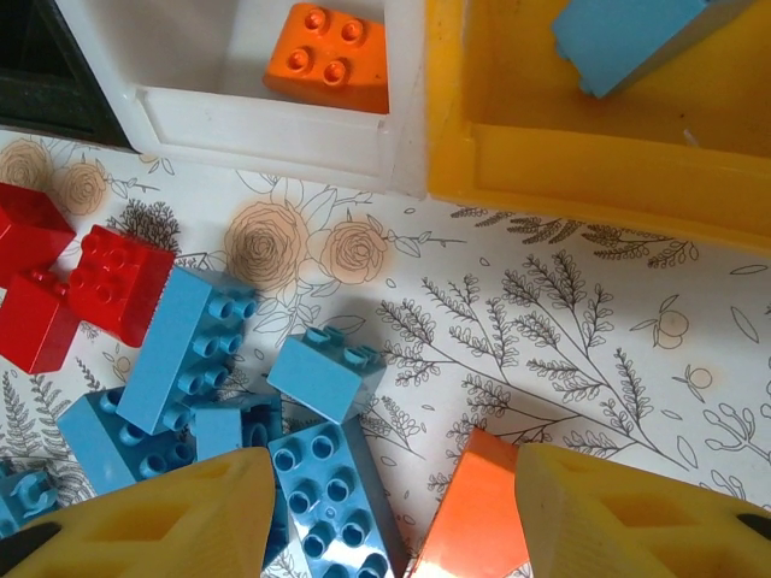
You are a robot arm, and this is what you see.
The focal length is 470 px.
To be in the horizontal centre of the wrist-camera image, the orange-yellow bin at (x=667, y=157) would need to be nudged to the left.
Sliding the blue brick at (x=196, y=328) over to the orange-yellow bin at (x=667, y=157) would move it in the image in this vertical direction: up.
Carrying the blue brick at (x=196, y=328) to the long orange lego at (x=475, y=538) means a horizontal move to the right in the frame.
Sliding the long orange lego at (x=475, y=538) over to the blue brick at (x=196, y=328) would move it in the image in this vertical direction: up.
